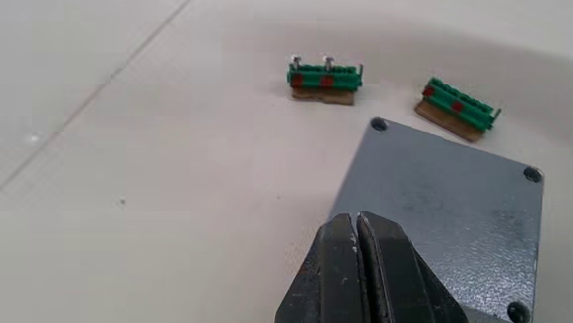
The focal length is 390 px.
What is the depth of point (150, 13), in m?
0.281
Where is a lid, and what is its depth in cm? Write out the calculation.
Location: (445, 205)
Opposite edges: (336, 200), (536, 265)
Size in pixels = √((536 − 336)² + (265 − 200)²) = 210 px
Actual size ≈ 7.3 cm
Depth = focal length × actual size ÷ size in pixels = 390 × 7.3 ÷ 210 = 13.6 cm
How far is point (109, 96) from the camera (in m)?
0.233
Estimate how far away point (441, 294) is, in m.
0.066
